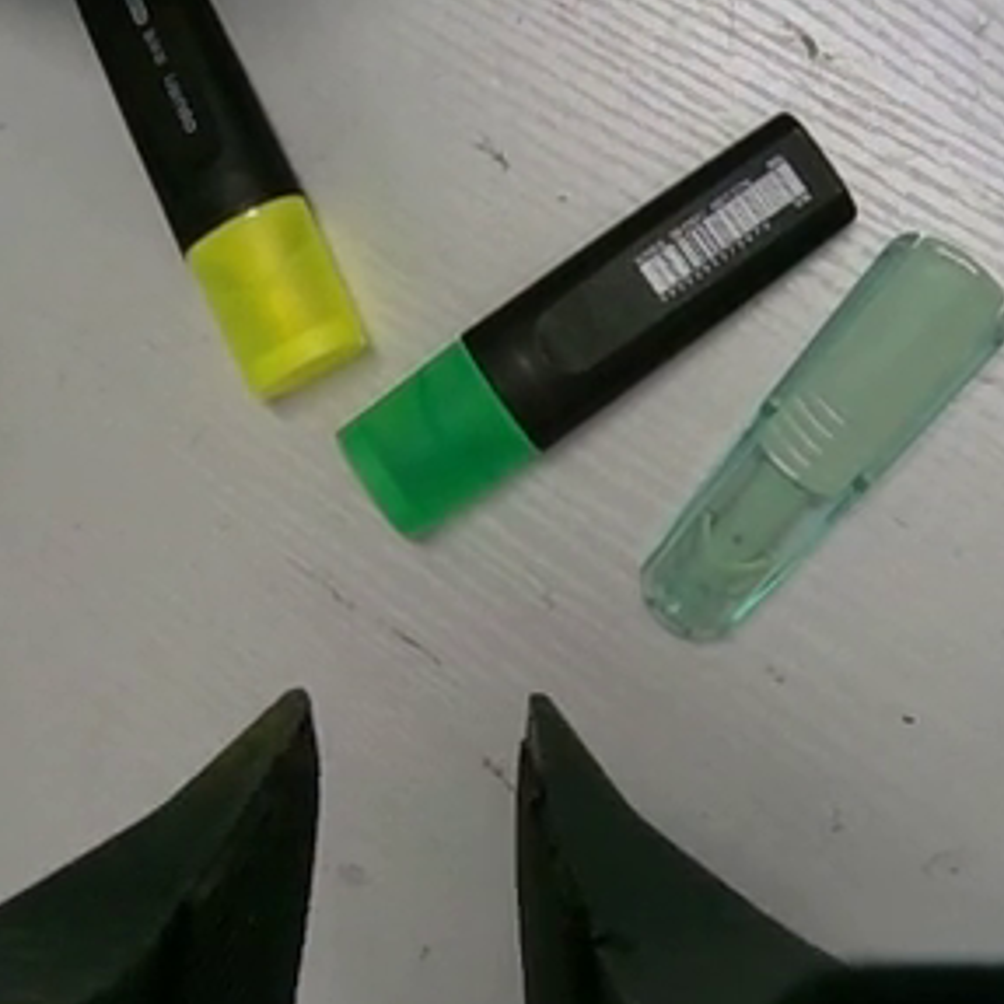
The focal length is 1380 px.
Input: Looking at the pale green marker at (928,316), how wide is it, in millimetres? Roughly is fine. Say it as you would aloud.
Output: Twenty-five millimetres.
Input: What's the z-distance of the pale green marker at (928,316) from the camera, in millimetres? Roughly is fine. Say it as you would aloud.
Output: Two hundred forty millimetres.
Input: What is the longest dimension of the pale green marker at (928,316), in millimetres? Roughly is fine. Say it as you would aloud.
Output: Eighty-six millimetres.
